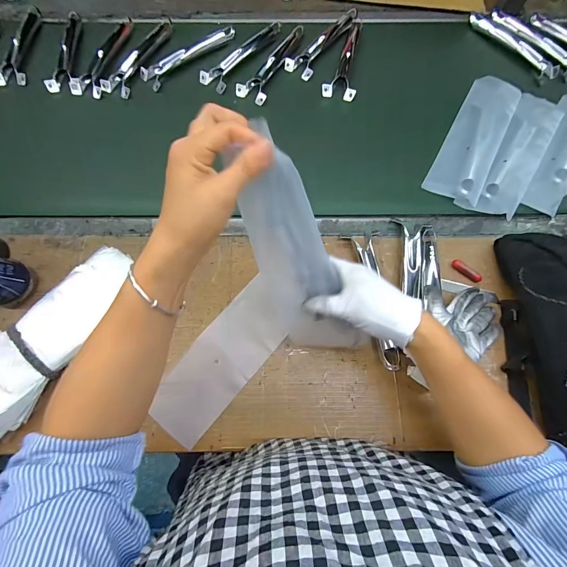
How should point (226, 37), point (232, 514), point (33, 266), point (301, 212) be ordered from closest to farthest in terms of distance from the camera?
point (232, 514) < point (301, 212) < point (33, 266) < point (226, 37)

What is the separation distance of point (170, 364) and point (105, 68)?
0.59 metres

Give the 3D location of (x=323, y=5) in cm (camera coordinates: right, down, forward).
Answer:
(9.4, -65.6, 71.8)

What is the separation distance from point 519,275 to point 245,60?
0.63 metres

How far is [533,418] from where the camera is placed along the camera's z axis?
0.41 metres

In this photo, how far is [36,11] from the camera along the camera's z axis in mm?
663

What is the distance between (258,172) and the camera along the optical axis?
24.7cm

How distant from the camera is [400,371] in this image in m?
0.43

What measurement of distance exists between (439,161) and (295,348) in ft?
1.40

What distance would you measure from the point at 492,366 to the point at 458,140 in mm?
398

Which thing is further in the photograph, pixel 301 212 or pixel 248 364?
pixel 248 364

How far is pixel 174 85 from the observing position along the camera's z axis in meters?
0.60

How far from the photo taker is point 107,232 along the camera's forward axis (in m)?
0.49

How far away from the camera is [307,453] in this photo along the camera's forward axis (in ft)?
0.96

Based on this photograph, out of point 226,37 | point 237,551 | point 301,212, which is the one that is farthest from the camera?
point 226,37

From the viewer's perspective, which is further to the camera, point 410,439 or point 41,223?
point 41,223

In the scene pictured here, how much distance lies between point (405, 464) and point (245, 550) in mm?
175

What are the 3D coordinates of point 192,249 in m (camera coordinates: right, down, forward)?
(-0.074, -0.028, 0.248)

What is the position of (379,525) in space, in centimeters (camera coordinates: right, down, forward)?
(6.4, 16.3, 20.5)

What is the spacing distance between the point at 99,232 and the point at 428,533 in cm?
56.1

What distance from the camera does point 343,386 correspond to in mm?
429

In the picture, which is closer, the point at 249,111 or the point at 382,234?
the point at 382,234

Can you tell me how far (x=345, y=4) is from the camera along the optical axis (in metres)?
0.71
